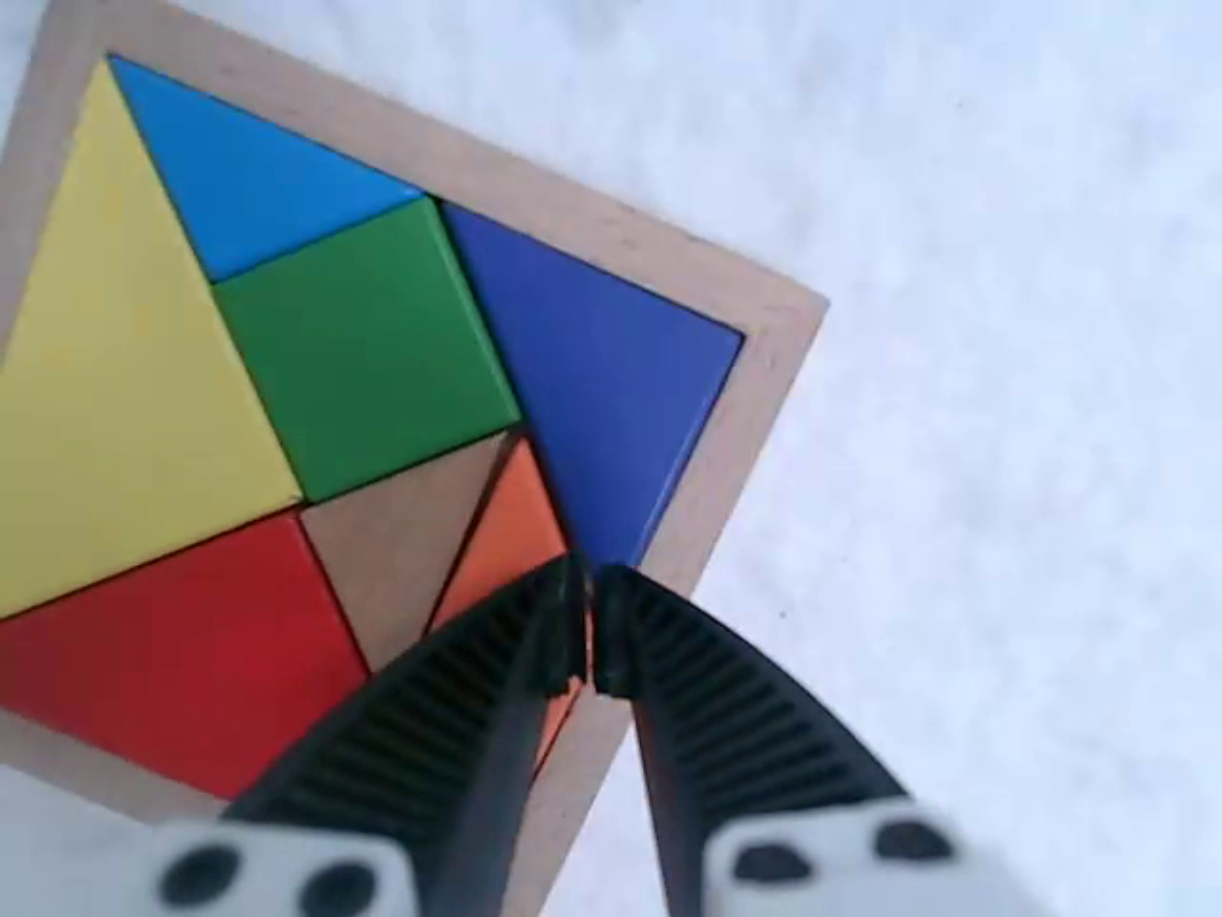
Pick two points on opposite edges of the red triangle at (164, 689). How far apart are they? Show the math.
Physical span ~ 5.0 cm
Edges: (60, 731), (344, 619)
Apparent span = sqrt((344 - 60)**2 + (731 - 619)**2) = 305 px
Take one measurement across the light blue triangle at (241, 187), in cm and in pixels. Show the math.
Physical span ~ 2.2 cm
Edges: (206, 267), (271, 123)
Apparent span = sqrt((271 - 206)**2 + (267 - 123)**2) = 158 px
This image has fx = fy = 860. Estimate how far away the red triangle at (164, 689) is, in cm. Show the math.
Distance = focal length * physical span / apparent span = 860 * 5.0 / 305 = 14.1 cm
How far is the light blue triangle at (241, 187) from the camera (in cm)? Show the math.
Distance = focal length * physical span / apparent span = 860 * 2.2 / 158 = 12.0 cm
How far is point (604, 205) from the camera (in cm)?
12.4
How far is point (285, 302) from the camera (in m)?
0.124
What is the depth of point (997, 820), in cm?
14.5
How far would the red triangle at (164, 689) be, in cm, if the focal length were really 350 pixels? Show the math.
Distance = focal length * physical span / apparent span = 350 * 5.0 / 305 = 5.7 cm
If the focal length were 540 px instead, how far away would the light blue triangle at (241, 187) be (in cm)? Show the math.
Distance = focal length * physical span / apparent span = 540 * 2.2 / 158 = 7.5 cm
